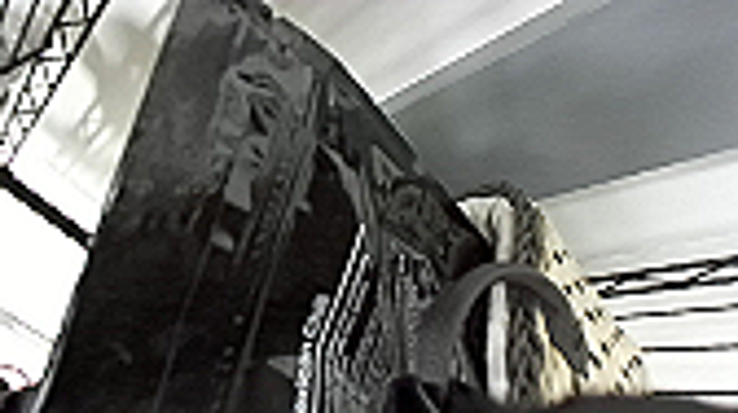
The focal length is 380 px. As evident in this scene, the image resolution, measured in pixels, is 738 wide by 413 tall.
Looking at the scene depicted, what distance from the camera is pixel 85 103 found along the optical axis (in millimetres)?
471

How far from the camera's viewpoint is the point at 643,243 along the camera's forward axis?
1.221 feet

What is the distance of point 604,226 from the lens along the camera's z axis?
1.214 ft

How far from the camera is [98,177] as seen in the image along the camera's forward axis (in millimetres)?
577

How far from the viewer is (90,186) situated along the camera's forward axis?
0.598 metres
